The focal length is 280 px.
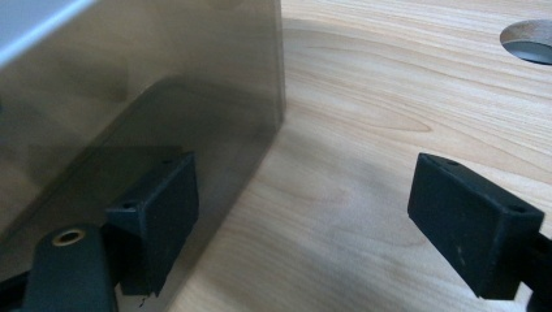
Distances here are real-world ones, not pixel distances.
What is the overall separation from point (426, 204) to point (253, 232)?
84 millimetres

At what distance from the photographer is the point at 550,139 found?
146 mm

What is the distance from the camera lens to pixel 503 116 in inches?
6.23

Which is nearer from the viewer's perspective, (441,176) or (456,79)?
(441,176)

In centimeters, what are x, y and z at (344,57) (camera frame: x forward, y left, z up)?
(20.8, -5.1, 7.2)

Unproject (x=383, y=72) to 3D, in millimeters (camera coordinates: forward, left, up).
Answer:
(193, -74, 57)

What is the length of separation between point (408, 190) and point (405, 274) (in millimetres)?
42

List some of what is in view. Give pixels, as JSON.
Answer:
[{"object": "wall", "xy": [130, 98]}]

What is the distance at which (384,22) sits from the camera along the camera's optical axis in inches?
8.80

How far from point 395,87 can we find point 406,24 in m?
0.072

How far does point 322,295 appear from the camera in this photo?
123 mm

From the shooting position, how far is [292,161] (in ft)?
0.541

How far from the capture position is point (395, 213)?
5.42 inches

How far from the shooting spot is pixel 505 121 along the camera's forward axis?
156mm

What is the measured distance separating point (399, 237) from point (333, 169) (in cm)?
4.7

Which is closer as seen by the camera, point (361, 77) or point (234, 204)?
point (234, 204)

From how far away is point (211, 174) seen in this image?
0.162 metres

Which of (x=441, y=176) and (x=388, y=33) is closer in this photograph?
(x=441, y=176)
